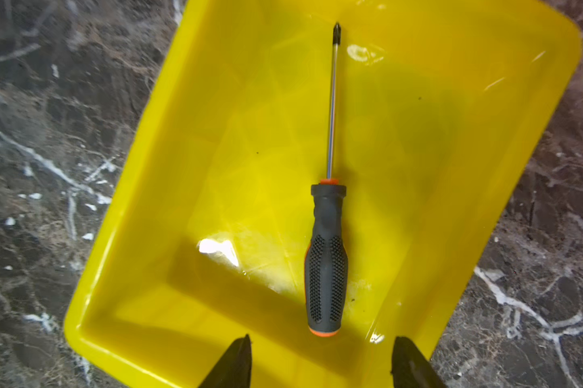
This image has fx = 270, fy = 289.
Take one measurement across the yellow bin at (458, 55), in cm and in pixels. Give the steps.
Actual size ≈ 18.2 cm
Opposite edges: (142, 117), (482, 248)
Size in pixels = √((482 - 142)² + (248 - 117)²) = 364 px
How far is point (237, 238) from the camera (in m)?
0.208
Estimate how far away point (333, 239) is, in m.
0.181
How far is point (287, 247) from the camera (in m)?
0.205
